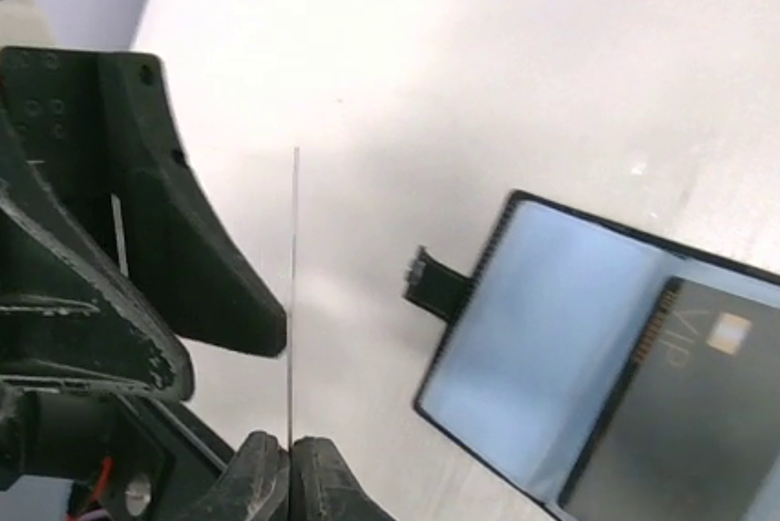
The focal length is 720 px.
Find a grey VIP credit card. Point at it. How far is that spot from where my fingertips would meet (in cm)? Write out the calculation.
Where the fingertips would meet: pixel (290, 450), depth ≈ 14.9 cm
Grey VIP credit card: pixel (718, 382), depth ≈ 21.4 cm
Forward = object depth − fingertip depth = 21.4 − 14.9 = 6.5 cm
Right of the fingertips ≈ 12.8 cm
Down from the fingertips ≈ -1.2 cm
Distance = √(forward² + right² + down²) = √(6.5² + 12.8² + (-1.2)²) = 14.4 cm
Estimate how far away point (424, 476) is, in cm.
30.7
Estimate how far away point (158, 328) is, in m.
0.20
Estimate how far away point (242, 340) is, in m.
0.24
